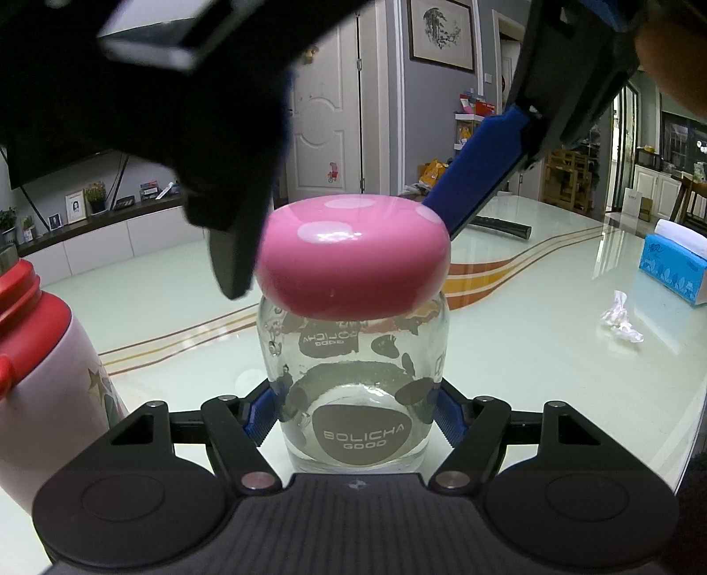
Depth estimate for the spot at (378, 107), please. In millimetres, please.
Approx. 2068 mm
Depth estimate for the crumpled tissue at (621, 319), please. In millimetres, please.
Approx. 296 mm
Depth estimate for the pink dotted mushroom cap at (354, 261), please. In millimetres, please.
Approx. 75 mm
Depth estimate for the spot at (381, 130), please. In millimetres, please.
Approx. 2149 mm
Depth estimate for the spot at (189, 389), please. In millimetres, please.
Approx. 223 mm
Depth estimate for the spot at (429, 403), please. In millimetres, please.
Approx. 110 mm
